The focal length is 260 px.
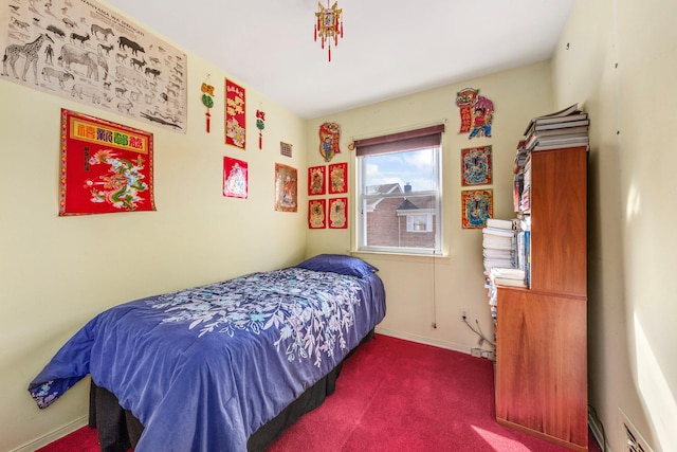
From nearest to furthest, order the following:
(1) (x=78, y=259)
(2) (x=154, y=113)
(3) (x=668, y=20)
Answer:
(3) (x=668, y=20), (1) (x=78, y=259), (2) (x=154, y=113)

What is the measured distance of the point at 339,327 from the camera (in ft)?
6.03

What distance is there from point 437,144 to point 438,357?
2071mm

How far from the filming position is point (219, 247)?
2.36 meters

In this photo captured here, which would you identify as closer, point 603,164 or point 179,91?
point 603,164

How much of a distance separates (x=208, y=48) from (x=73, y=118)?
1.10 m

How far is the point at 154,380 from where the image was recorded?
3.53 ft

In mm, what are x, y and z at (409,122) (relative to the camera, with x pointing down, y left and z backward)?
(-1117, -770, -2752)

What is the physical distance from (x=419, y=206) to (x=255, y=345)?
216 centimetres

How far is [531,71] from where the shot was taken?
2252 mm

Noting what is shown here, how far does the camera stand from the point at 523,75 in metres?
2.28

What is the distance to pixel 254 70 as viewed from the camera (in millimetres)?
2346

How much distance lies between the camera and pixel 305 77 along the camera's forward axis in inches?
96.4

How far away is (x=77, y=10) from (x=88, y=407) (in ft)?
7.98

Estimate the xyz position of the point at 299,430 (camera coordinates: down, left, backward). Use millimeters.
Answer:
(1206, 228, -1509)

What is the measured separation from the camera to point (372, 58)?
216 cm

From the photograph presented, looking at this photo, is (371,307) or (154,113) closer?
(154,113)

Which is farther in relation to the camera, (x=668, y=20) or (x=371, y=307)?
(x=371, y=307)

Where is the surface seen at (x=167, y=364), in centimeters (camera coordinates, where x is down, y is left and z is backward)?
(57, 71, -106)

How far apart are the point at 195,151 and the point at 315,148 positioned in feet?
5.08

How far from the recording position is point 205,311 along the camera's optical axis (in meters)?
1.45

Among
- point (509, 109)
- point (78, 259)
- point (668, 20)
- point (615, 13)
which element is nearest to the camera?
point (668, 20)

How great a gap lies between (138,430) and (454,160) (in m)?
3.00
